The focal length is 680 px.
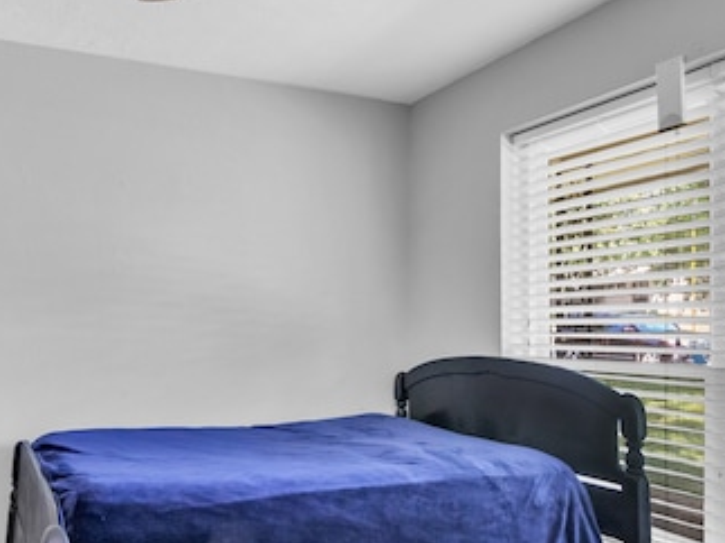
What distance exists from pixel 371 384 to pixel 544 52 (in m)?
1.87

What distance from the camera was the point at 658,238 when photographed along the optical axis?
2.79 meters

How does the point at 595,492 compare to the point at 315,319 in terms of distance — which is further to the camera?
the point at 315,319

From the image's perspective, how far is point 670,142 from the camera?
279 centimetres

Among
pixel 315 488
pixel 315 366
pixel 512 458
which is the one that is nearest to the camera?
pixel 315 488

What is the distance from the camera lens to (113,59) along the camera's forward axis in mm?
3204

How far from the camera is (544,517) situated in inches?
91.4

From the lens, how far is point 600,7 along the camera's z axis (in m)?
3.01

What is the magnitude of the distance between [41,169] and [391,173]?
1.95 metres

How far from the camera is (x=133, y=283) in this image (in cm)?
316

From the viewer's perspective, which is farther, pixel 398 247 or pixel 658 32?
pixel 398 247

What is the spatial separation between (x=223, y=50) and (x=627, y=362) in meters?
2.22

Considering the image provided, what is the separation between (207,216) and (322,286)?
2.47 feet

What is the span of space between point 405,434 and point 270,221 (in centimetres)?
139

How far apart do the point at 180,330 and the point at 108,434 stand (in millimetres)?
801

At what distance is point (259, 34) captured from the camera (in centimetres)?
306

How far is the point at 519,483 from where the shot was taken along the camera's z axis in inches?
90.1

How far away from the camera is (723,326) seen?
2.52 meters

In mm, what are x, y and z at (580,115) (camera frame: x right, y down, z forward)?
(889, -646, 3112)

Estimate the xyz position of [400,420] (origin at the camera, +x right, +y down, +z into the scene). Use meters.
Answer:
(0.16, 0.70, 3.18)

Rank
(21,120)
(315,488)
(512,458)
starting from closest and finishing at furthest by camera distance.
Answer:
(315,488)
(512,458)
(21,120)

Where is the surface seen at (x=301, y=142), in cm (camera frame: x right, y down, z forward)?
(-35, -69, 375)

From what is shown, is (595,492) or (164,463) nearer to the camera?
(164,463)
